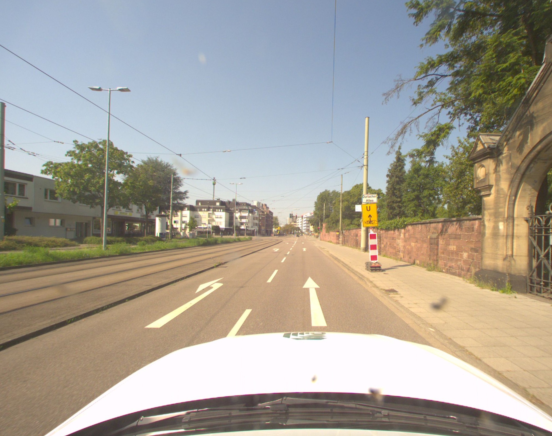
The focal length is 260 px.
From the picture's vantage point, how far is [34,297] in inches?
258

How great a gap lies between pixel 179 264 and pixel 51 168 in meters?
24.5

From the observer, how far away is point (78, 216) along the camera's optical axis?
1464 inches

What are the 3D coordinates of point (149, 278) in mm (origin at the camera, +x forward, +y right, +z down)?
(8999, -4110, 1997)

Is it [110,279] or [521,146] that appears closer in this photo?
[521,146]

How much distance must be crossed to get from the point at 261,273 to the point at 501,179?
8.12 metres

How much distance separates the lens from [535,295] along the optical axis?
526 cm

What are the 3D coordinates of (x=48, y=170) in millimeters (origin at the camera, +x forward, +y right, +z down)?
(28612, -22246, -4518)

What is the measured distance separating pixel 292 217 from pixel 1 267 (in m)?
52.9

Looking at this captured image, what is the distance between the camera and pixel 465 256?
761 cm

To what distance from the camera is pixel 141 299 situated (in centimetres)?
649

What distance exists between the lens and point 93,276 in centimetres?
944

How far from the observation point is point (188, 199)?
6830 centimetres

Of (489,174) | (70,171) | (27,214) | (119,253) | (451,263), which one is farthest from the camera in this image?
(27,214)

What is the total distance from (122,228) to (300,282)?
155 feet

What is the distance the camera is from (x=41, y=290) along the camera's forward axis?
7.29 m

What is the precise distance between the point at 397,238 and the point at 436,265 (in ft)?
14.9

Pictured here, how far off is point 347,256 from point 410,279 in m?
8.63

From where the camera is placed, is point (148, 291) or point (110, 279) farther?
point (110, 279)

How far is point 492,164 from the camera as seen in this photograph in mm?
6473

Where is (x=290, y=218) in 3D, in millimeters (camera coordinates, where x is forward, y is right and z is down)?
(61489, 3857, 289)

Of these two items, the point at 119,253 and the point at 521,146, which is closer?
the point at 521,146

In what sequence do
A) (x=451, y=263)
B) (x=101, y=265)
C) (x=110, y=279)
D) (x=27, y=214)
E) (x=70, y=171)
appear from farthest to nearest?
(x=27, y=214)
(x=70, y=171)
(x=101, y=265)
(x=110, y=279)
(x=451, y=263)
